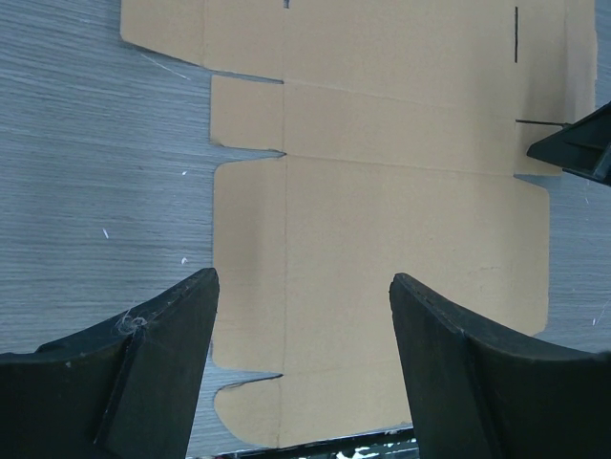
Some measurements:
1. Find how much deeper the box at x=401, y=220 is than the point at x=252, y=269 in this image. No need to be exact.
48 mm
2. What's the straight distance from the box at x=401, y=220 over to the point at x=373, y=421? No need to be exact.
185 mm
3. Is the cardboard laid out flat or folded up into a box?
The cardboard is laid out flat.
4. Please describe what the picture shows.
A brown cardboard sheet with creases and slots lies on a grey, streaked surface, with two black gripper fingers in the foreground and another dark pointed object at the right edge.
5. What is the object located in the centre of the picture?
A sheet of brown cardboard
